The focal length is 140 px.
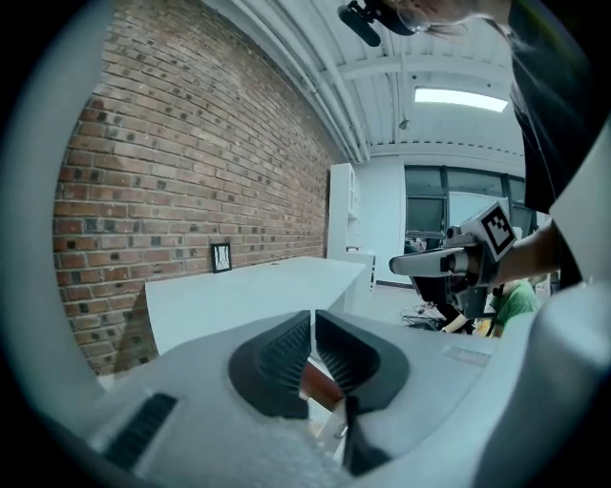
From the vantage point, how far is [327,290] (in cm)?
59.6

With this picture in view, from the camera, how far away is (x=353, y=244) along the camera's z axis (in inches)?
92.08

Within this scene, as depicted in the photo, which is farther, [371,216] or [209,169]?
[371,216]

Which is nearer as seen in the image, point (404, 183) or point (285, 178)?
point (285, 178)

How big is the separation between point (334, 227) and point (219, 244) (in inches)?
55.19

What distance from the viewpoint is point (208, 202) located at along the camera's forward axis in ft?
2.08

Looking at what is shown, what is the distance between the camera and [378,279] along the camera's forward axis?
2625 millimetres

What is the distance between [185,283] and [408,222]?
338.3cm

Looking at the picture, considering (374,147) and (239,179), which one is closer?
(239,179)

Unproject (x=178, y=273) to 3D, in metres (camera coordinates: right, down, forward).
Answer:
(-0.600, 0.139, 0.520)

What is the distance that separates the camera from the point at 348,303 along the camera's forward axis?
37.93 inches

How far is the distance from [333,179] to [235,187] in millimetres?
1391

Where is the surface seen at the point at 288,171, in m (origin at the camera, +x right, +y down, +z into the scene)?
(-0.180, -0.621, 1.169)

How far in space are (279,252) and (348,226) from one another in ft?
5.02

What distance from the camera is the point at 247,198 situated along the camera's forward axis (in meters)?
0.85

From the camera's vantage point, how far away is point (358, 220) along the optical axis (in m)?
2.50

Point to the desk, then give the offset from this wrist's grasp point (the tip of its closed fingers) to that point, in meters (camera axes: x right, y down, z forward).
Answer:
[249,291], offset (-0.241, 0.136, 0.414)

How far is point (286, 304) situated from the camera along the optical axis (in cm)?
44.6
